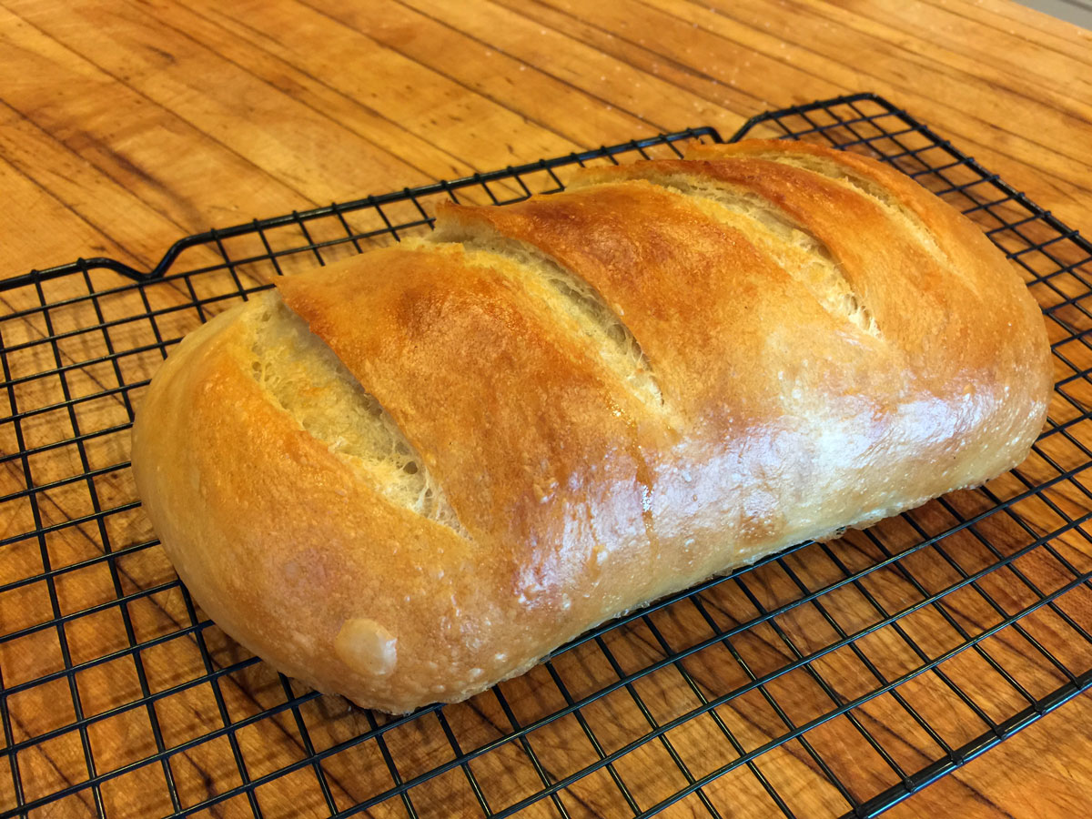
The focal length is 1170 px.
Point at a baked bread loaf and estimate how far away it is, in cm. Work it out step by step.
Location: (578, 409)
Opposite edges: (158, 528), (1016, 285)
Span in the image = √((1016 − 158)² + (528 − 285)²) = 892 px
Physical span ≈ 26.0 cm
Distance = focal length × physical span ÷ span in the image = 1170 × 26.0 ÷ 892 = 34.1 cm
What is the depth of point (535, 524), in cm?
32.1
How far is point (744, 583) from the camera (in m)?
0.377
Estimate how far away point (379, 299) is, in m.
0.341
